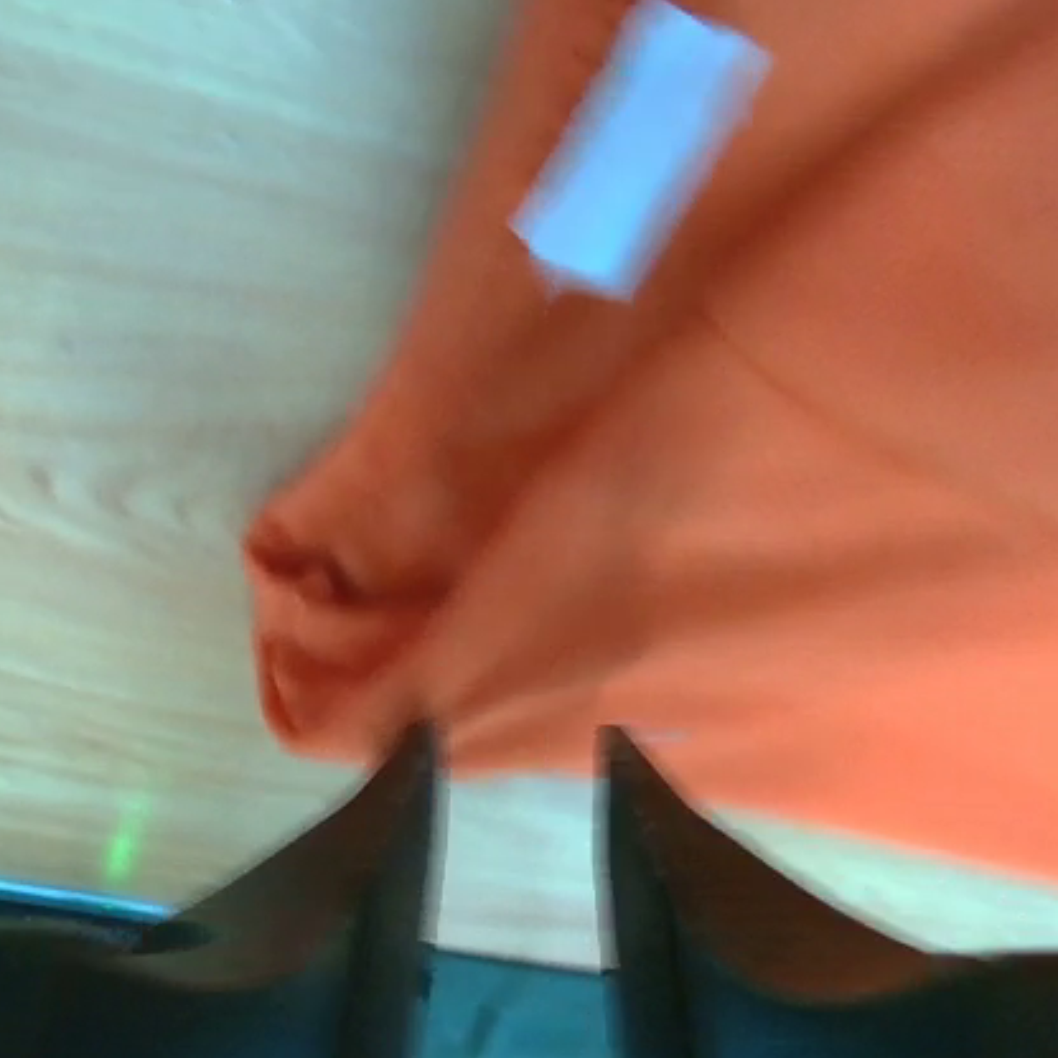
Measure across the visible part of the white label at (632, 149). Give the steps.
True size ≈ 1.5 cm
Opposite edges: (576, 118), (698, 186)
Apparent size = sqrt((698 - 576)^2 + (186 - 118)^2) = 140 px
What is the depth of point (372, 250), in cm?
11.4
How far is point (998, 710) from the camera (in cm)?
17.4
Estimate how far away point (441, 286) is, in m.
0.12
